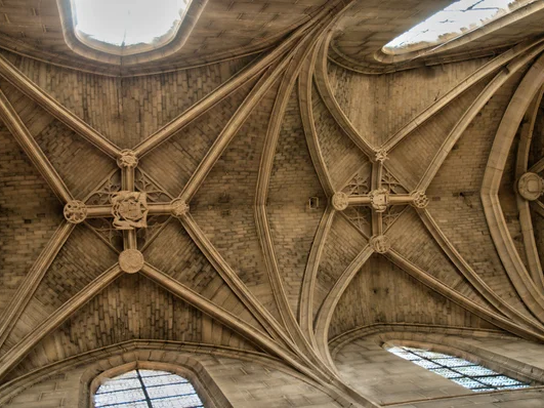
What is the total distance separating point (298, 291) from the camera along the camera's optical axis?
44.5ft

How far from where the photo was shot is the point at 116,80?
39.1 ft

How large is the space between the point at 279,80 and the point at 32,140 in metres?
5.60

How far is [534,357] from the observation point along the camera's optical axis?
39.5 feet

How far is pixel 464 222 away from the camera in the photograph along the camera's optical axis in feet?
51.5

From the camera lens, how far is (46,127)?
11.9 metres

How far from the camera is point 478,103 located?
14.0m

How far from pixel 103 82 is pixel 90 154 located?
1.76 meters

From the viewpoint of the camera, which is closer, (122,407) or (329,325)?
(122,407)

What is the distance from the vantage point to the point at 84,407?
31.5ft

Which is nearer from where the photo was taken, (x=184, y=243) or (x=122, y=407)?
(x=122, y=407)

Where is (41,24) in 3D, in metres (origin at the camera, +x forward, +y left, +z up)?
(9.55, 4.08, 3.19)

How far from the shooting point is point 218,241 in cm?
1382

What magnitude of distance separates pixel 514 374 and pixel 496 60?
7.56 m

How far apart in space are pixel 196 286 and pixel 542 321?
9034mm

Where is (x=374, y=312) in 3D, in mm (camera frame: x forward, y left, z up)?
(14971, -2886, -3044)

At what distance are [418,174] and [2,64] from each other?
1065 cm

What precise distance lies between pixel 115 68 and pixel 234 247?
523cm

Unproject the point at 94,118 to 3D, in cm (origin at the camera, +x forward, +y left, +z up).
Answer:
(1216, 401, 193)

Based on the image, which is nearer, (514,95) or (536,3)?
(536,3)

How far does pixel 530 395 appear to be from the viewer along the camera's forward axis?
32.3 feet
